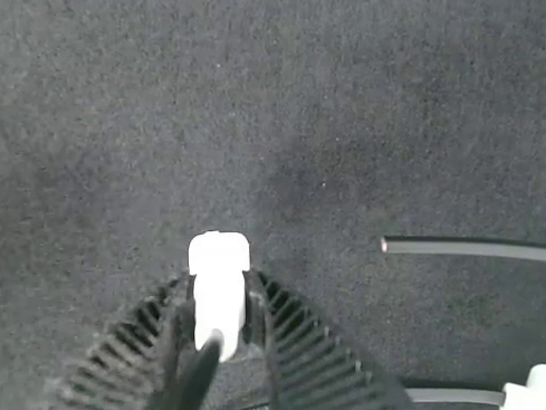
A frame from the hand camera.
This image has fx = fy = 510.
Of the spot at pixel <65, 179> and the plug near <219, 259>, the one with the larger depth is the spot at pixel <65, 179>.
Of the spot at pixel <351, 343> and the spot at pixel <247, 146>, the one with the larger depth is the spot at pixel <247, 146>.
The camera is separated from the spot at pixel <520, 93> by 16cm.
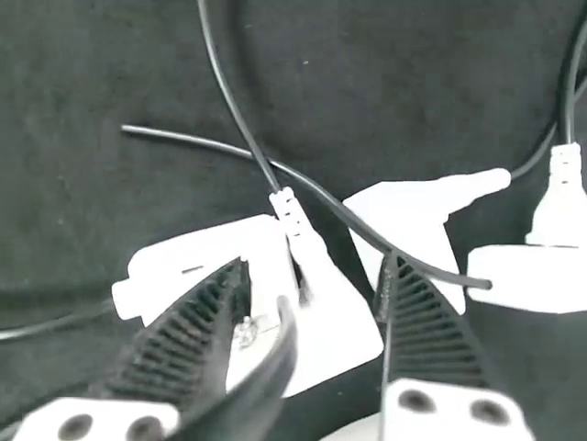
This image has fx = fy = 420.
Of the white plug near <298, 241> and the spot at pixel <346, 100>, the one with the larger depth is the spot at pixel <346, 100>.
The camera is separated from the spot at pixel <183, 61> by 14cm.
